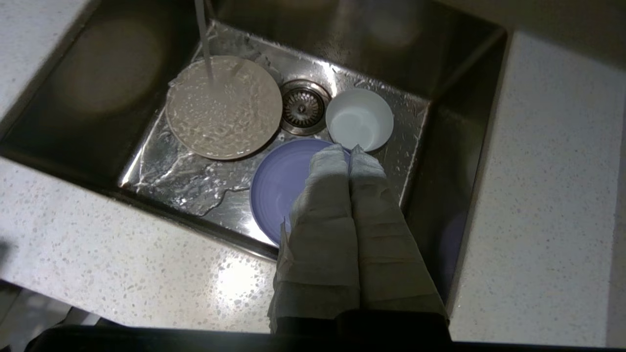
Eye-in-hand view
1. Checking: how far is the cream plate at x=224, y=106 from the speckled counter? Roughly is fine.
318 millimeters or so.
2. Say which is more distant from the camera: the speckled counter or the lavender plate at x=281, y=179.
The lavender plate is more distant.
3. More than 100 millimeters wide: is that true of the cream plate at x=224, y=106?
Yes.
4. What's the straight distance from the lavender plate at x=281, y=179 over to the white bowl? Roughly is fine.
That's roughly 190 millimeters.
